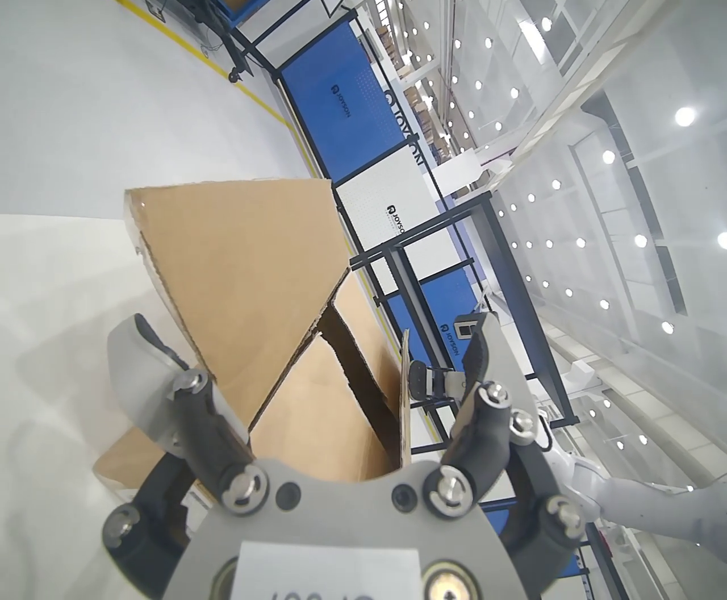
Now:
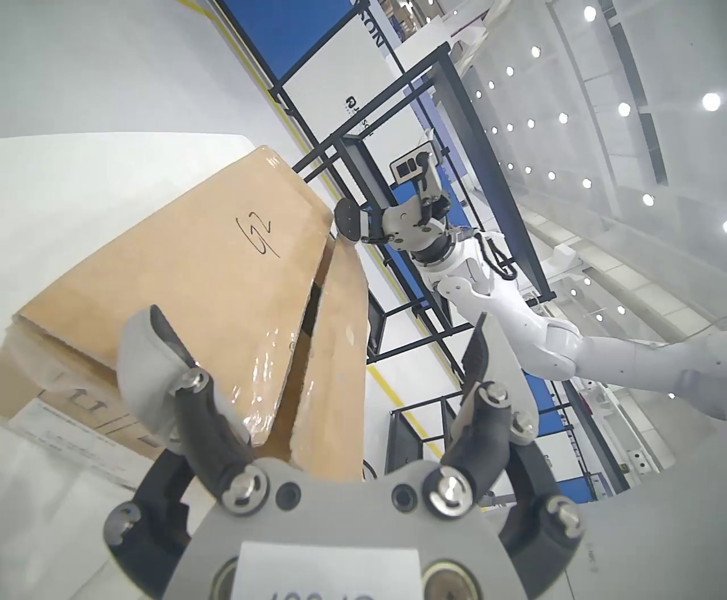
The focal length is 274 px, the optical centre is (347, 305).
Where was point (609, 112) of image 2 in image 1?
[625, 242]
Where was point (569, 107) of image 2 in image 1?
[587, 234]
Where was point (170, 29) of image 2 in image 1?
[256, 131]
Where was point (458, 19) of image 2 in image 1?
[488, 152]
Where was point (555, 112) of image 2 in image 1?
[573, 237]
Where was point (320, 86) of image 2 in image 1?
[366, 192]
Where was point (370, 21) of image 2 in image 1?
[416, 150]
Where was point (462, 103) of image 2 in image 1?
[497, 237]
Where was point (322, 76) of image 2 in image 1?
[370, 185]
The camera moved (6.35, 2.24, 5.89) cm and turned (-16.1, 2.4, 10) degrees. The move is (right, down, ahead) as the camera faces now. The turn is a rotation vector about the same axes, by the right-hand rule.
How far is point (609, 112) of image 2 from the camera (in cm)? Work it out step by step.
Match in image 1: (625, 242)
Lens distortion: too large to triangulate
Estimated depth ~ 373.5 cm
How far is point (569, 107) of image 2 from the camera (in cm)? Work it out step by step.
Match in image 1: (587, 234)
Lens distortion: too large to triangulate
Estimated depth ~ 421.7 cm
